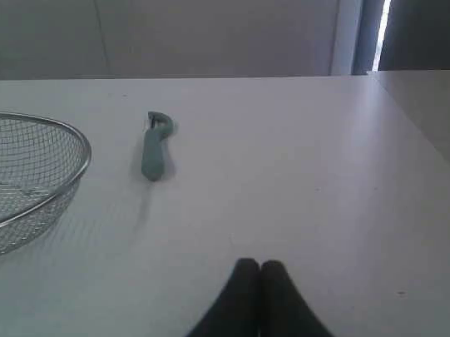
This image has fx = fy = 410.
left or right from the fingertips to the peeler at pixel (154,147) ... left
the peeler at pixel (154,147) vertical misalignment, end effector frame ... down 0.061 metres
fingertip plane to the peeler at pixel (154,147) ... 0.372 metres
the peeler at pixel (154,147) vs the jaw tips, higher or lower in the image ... higher
